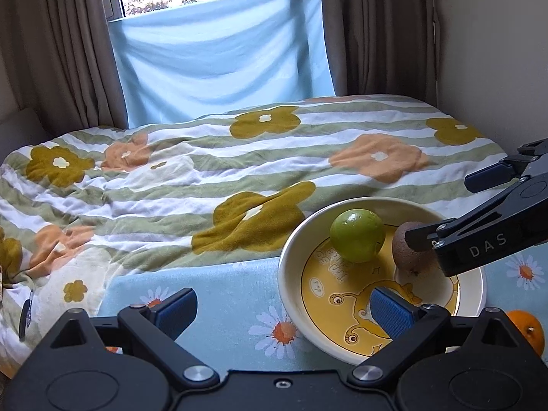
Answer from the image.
1. If the green apple were slid straight up to the top edge of the photo, would it still be in the right half?
Yes
2. If this photo were rotated 180 degrees, would the green apple end up right of centre?
No
